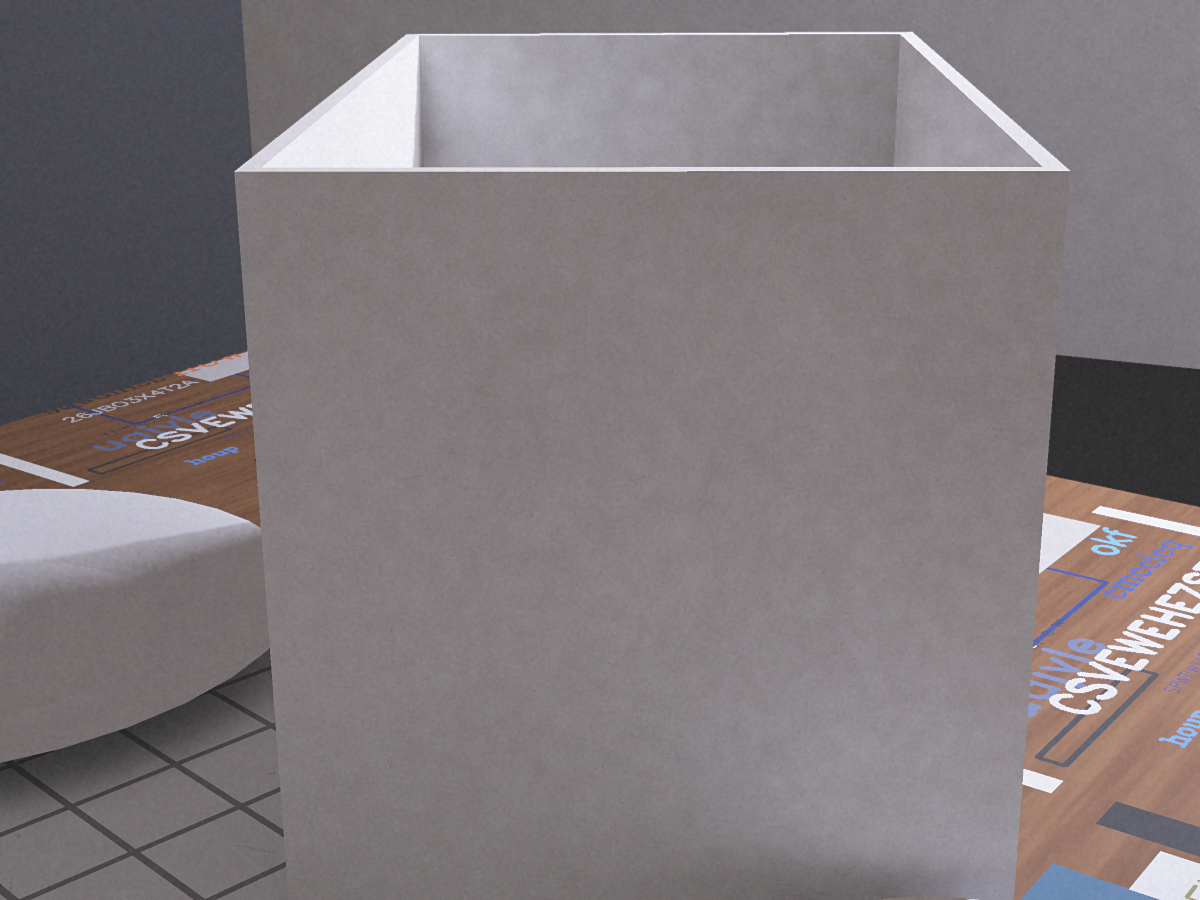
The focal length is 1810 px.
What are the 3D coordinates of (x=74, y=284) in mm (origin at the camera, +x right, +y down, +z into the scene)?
(-311, -98, 1072)

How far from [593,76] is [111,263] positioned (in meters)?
0.476

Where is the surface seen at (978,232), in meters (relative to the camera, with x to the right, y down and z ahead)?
(0.091, -0.052, 0.435)

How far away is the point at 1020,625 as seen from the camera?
468 mm

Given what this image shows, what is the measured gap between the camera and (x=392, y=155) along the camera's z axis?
650 millimetres

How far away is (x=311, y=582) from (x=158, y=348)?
69.9 centimetres

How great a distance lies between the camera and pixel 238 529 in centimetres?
77.2

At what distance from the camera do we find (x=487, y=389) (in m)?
0.453

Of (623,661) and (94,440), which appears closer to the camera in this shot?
(623,661)

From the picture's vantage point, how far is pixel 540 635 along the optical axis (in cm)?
47.4

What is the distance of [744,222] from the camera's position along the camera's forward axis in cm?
43.6

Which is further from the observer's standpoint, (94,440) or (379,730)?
(94,440)

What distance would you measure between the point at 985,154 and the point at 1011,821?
0.610ft

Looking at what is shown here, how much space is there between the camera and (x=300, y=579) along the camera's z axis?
47.2 cm

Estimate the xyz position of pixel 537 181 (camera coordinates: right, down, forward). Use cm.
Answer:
(-1.5, -6.5, 43.5)

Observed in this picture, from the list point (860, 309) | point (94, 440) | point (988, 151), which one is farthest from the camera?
point (94, 440)

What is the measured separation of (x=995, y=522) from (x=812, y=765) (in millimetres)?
83

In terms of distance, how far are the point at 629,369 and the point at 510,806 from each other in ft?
0.420

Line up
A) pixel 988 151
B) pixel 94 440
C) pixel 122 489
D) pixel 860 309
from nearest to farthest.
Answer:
pixel 860 309, pixel 988 151, pixel 122 489, pixel 94 440

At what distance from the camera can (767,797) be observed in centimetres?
48.8

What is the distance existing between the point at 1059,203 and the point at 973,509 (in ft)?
0.262

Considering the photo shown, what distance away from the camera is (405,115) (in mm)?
681

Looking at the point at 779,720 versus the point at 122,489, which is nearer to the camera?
the point at 779,720
